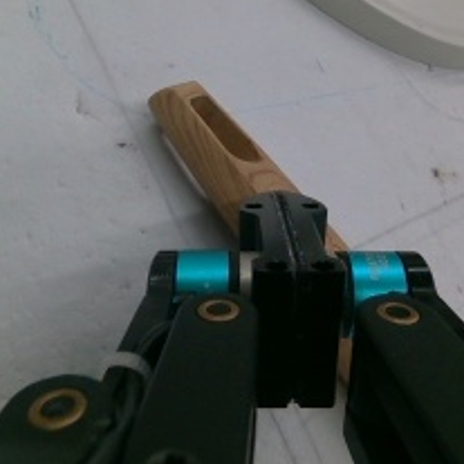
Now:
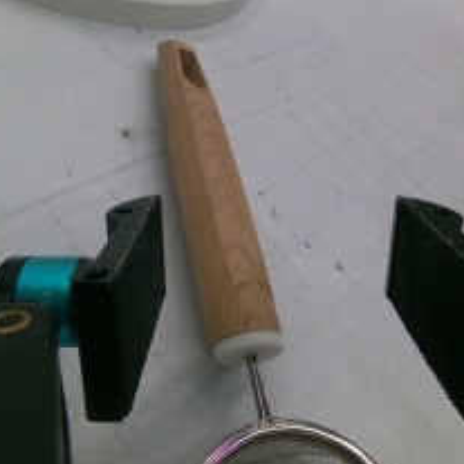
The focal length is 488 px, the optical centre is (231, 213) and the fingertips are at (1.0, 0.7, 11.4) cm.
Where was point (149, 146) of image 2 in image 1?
[453, 189]
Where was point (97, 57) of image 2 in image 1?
[405, 92]
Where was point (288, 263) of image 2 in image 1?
out of view
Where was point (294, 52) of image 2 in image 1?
out of view
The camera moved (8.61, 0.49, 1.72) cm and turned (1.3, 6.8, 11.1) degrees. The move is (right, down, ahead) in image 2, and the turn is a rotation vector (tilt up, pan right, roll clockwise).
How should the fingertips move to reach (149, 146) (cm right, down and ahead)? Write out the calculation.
In image 1: (453, 189)
Lens distortion: small
Corrected for the turn = (453, 189) rotated by (-1.3, -6.8, -11.1) degrees = (379, 166)
Disparity in x = 379 - 149 = 230 px
Pixels from centre = 379 - 231 = 148 px
Depth = (focal length * move right - pixels from centre * move ahead) / disparity = (488 * 8.61 - 148 * 1.72) / 230 = (4201.68 - 254.56) / 230 = 3947.12 / 230 = 17.2 cm
Right of the camera = (x - centre x) * depth / focal length = (149 - 231) * 17.2 / 488 = -2.9 cm
Down from the camera = (y - centre y) * depth / focal length = (146 - 213) * 17.2 / 488 = -2.4 cm
Offset = (right, down, depth) - fingertips = (-2.9, -2.4, 17.2) - (1.0, 0.7, 11.4) = (-3.9, -3.1, 5.8) cm
Between the fingers? no
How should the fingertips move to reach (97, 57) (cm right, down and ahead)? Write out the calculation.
In image 1: (405, 92)
Lens distortion: small
Corrected for the turn = (405, 92) rotated by (-1.3, -6.8, -11.1) degrees = (317, 83)
Disparity in x = 317 - 97 = 220 px
Pixels from centre = 317 - 231 = 86 px
Depth = (focal length * move right - pixels from centre * move ahead) / disparity = (488 * 8.61 - 86 * 1.72) / 220 = (4201.68 - 147.92) / 220 = 4053.76 / 220 = 18.4 cm
Right of the camera = (x - centre x) * depth / focal length = (97 - 231) * 18.4 / 488 = -5.1 cm
Down from the camera = (y - centre y) * depth / focal length = (57 - 213) * 18.4 / 488 = -5.9 cm
Offset = (right, down, depth) - fingertips = (-5.1, -5.9, 18.4) - (1.0, 0.7, 11.4) = (-6.1, -6.6, 7.0) cm
Between the fingers? no
